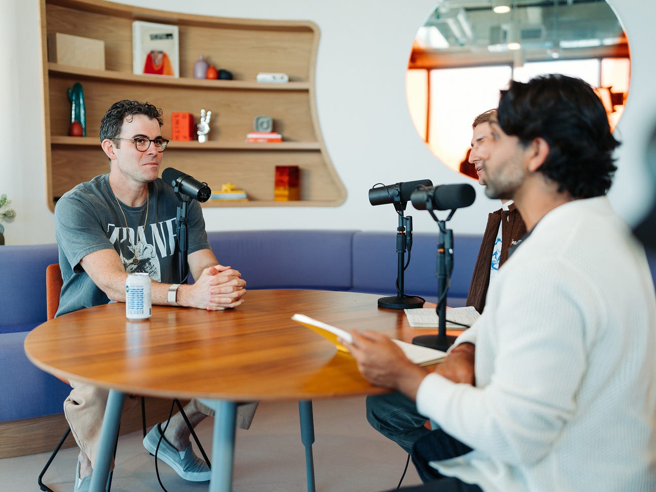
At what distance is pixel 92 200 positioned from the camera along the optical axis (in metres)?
2.11

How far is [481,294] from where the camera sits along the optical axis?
230cm

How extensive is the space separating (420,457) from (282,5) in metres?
3.67

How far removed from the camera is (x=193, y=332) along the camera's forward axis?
1.53m

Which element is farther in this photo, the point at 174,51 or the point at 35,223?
the point at 174,51

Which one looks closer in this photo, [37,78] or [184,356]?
[184,356]

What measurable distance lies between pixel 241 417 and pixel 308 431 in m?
0.25

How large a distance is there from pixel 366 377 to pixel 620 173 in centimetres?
309

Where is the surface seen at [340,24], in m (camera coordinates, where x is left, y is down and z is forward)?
(-0.09, -1.54, 4.22)

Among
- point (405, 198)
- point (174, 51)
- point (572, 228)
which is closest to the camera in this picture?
point (572, 228)

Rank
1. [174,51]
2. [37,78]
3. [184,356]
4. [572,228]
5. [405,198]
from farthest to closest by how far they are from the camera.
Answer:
1. [174,51]
2. [37,78]
3. [405,198]
4. [184,356]
5. [572,228]

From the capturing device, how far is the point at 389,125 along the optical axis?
166 inches

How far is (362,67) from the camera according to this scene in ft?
13.8

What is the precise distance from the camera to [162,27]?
4.10m

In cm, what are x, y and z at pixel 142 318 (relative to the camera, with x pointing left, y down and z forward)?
(52, 20, 168)

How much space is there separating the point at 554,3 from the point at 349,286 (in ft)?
7.32

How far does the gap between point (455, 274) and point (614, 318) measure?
2.73 m

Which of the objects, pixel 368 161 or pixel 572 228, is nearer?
pixel 572 228

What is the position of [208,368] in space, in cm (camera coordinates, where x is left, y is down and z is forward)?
(24, 24, 120)

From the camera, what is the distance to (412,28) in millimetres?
4120

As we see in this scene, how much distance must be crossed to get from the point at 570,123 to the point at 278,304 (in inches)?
45.7

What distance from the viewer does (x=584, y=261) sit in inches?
35.4

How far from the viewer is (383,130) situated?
13.9 feet
